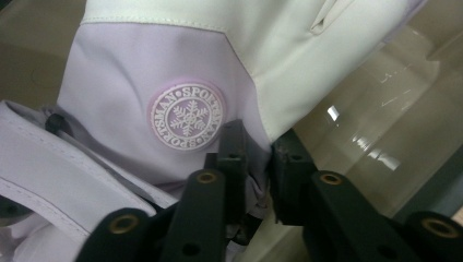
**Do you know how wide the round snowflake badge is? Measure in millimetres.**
24 mm or so.

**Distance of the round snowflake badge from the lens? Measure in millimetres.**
80 mm, roughly.

